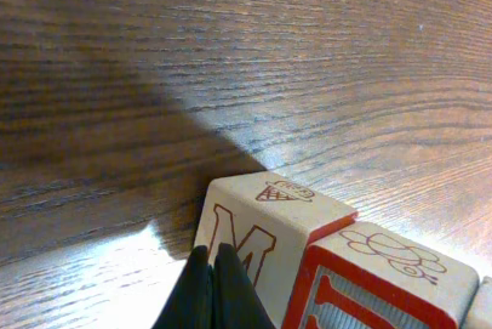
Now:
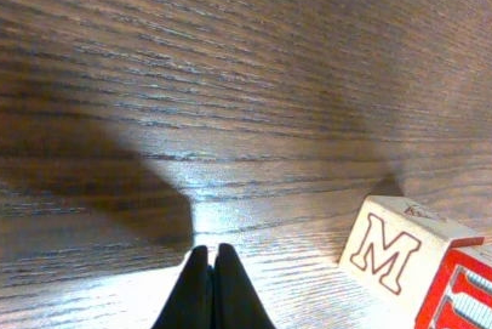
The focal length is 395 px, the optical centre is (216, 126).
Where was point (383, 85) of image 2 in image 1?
[170, 36]
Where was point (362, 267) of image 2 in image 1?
hidden
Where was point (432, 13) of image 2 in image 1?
out of view
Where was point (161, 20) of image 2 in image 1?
out of view
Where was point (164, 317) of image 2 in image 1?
on the gripper
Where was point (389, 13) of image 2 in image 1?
out of view
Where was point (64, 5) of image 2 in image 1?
out of view
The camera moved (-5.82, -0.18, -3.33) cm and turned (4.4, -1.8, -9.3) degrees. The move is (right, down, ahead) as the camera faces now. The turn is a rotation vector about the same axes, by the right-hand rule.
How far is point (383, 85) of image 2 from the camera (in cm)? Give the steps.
In image 1: (170, 36)
Lens distortion: small
With the camera's turn undone = (170, 36) rotated by (-4.4, 1.8, 9.3) degrees = (196, 62)
Disparity in x = 196 - 383 = -187 px
Pixels from centre = 196 - 216 = -20 px
Depth = (focal length * move right - pixels from centre * move ahead) / disparity = (395 * (-5.82) - (-20) * (-3.33)) / (-187) = (-2298.9 - 66.6) / (-187) = -2365.5 / (-187) = 12.6 cm
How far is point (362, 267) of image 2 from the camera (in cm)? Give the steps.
In image 1: hidden, so can't triangulate
Estimated depth: about 13.8 cm
